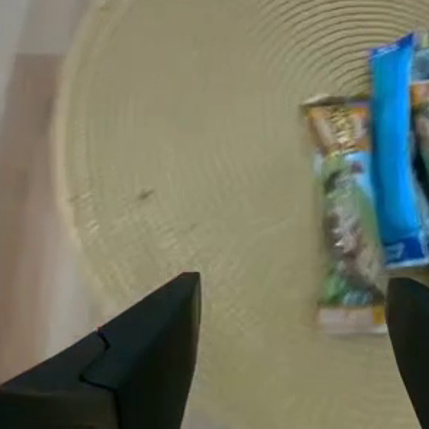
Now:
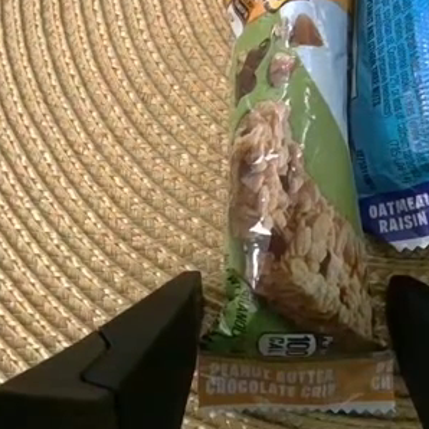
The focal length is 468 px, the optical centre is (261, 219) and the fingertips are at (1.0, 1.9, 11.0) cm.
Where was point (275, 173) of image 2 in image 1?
[347, 227]
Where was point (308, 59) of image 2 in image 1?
[359, 180]
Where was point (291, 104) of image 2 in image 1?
[352, 198]
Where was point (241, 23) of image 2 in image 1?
[321, 156]
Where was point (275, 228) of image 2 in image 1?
[350, 249]
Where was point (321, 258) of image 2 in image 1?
[369, 261]
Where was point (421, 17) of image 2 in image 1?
[401, 168]
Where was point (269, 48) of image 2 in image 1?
[341, 173]
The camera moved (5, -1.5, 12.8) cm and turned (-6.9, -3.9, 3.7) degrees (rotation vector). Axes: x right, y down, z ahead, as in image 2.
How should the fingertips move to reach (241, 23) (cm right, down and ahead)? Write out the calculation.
Match in image 1: (321, 156)
Lens distortion: small
With the camera's turn undone = (321, 156) rotated by (6.9, 3.9, -3.7) degrees = (349, 91)
Parallax in x = 349 - 241 = 108 px
Pixels from centre = 349 - 261 = 88 px
Depth = (focal length * move right - pixels from centre * move ahead) / parallax = (468 * 5 - 88 * 12.8) / 108 = (2340 - 1126.4) / 108 = 1213.6 / 108 = 11.2 cm
Right of the camera = (x - centre x) * depth / focal length = (241 - 261) * 11.2 / 468 = -0.5 cm
Down from the camera = (y - centre y) * depth / focal length = (23 - 219) * 11.2 / 468 = -4.7 cm
Offset = (right, down, depth) - fingertips = (-0.5, -4.7, 11.2) - (1.0, 1.9, 11.0) = (-1.5, -6.6, 0.2) cm
If I closed now, would that point be between the fingertips? no
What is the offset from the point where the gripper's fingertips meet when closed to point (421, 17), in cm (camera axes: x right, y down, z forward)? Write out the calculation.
Match in image 1: (401, 168)
Lens distortion: small
With the camera's turn undone = (401, 168) rotated by (6.9, 3.9, -3.7) degrees = (434, 98)
Parallax in y = 98 - 17 = 81 px
Pixels from centre = 98 - 219 = -121 px
Depth = (focal length * move down - pixels from centre * move ahead) / parallax = (468 * (-1.5) - (-121) * 12.8) / 81 = (-702 - (-1548.8)) / 81 = 846.8 / 81 = 10.5 cm
Right of the camera = (x - centre x) * depth / focal length = (421 - 261) * 10.5 / 468 = 3.6 cm
Down from the camera = (y - centre y) * depth / focal length = (17 - 219) * 10.5 / 468 = -4.5 cm
Offset = (right, down, depth) - fingertips = (3.6, -4.5, 10.5) - (1.0, 1.9, 11.0) = (2.6, -6.4, -0.5) cm
If I closed now, would that point be between the fingertips? no
